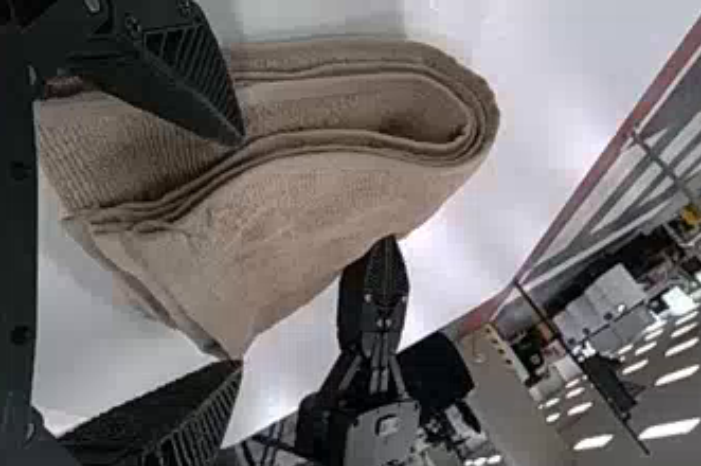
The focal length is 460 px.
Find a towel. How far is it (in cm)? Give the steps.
Position in the image: (225, 229)
Opposite edges: (82, 245), (496, 129)
Size in the image = sqrt((496 - 82)^2 + (245 - 129)^2) = 430 px
Physical size ≈ 24.1 cm
Depth = focal length * physical size / size in the image = 460 * 24.1 / 430 = 25.8 cm
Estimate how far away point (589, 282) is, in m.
8.57
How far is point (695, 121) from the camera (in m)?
4.00
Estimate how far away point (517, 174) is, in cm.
47.6
